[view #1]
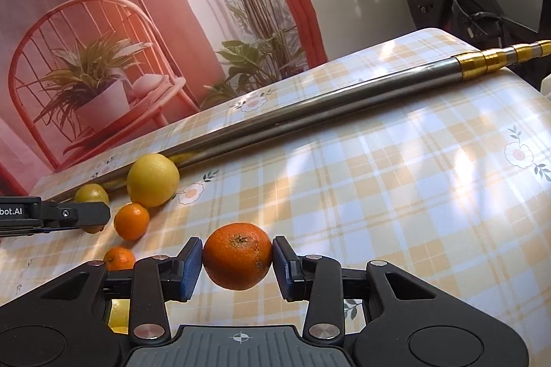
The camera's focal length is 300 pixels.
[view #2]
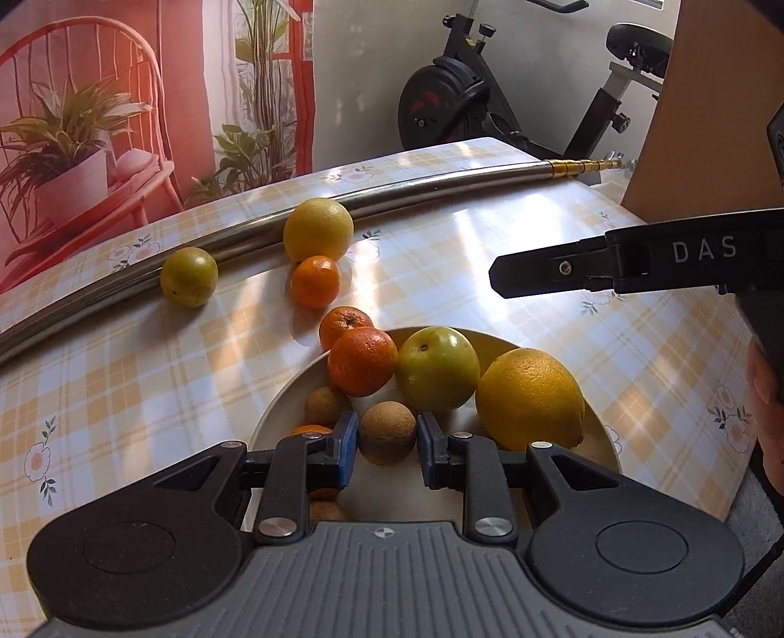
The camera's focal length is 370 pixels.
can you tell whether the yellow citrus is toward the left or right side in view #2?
right
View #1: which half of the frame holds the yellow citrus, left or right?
left
